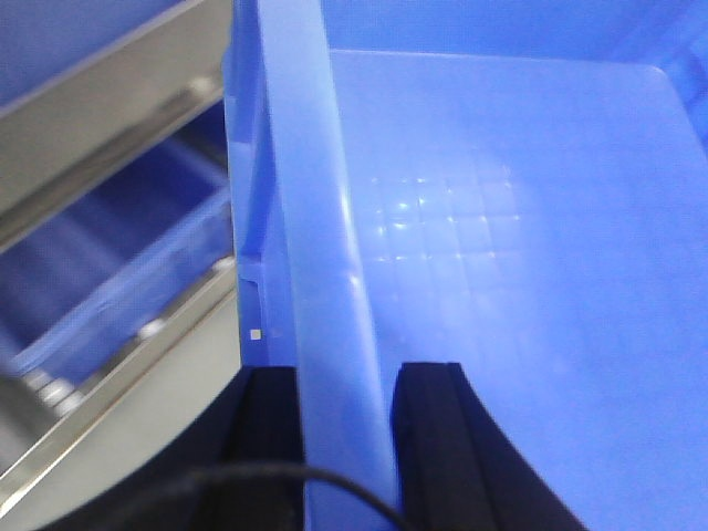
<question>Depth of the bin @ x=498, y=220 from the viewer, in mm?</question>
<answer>About 309 millimetres from the camera.</answer>
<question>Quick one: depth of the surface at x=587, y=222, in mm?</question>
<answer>Estimated at 323 millimetres.</answer>
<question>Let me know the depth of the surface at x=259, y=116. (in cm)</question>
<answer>It's about 15.5 centimetres away.</answer>
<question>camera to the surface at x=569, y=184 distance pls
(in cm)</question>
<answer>32.9 centimetres, roughly.</answer>
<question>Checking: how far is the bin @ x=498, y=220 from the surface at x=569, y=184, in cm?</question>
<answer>I'd say 5.7 centimetres.</answer>
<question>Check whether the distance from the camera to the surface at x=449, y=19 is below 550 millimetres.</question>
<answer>yep</answer>
